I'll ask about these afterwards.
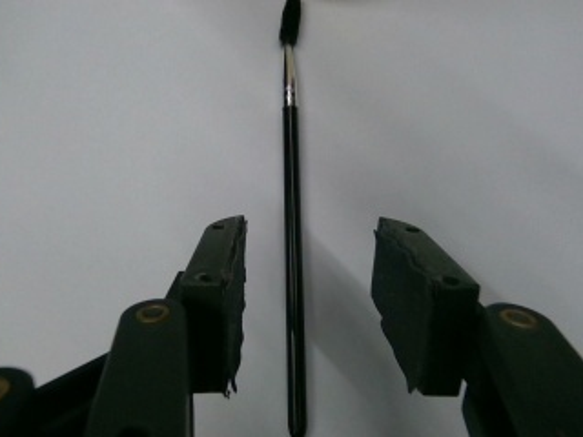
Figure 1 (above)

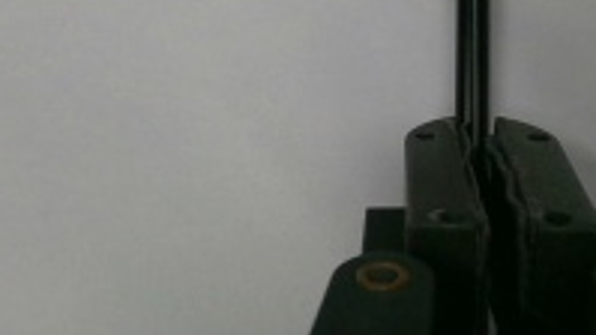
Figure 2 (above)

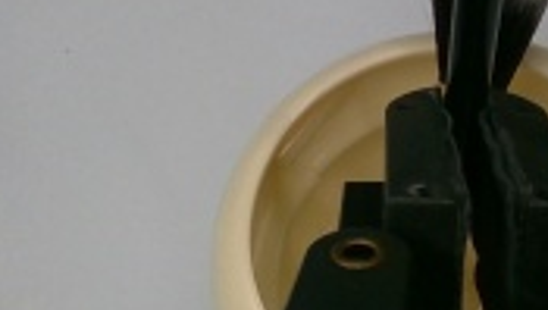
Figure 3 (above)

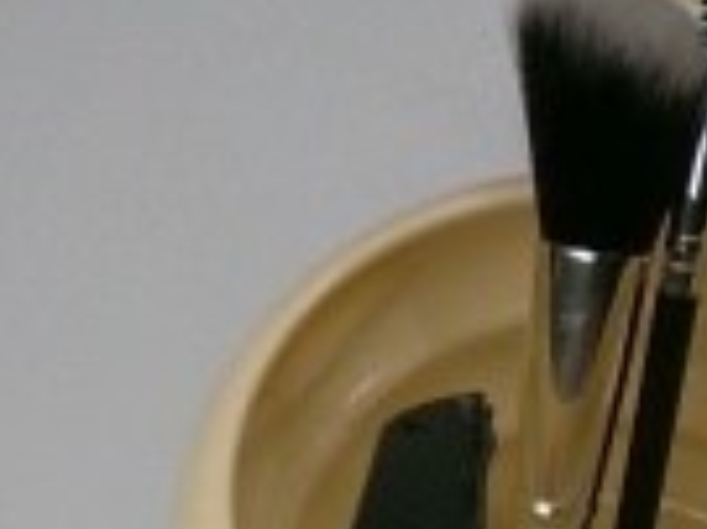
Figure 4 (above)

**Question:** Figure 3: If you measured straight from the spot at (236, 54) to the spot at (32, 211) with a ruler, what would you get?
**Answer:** 10.1cm.

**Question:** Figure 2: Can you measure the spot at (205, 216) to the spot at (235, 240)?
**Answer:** 0.7cm.

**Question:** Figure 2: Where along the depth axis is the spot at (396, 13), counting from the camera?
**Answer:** 11.1cm.

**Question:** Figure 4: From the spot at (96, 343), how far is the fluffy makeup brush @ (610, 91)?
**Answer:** 19.1cm.

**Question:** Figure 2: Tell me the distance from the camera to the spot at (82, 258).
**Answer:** 12.0cm.

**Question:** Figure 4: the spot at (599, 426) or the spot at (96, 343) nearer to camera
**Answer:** The spot at (599, 426).

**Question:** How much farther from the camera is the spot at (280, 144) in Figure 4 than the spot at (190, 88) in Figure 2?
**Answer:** 20.5cm.

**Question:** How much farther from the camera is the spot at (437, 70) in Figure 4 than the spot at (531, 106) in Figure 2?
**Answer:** 22.6cm.

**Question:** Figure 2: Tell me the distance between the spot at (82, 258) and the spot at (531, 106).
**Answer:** 8.0cm.

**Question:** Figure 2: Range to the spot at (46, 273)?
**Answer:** 12.1cm.

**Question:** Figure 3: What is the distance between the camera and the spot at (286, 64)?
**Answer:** 28.2cm.

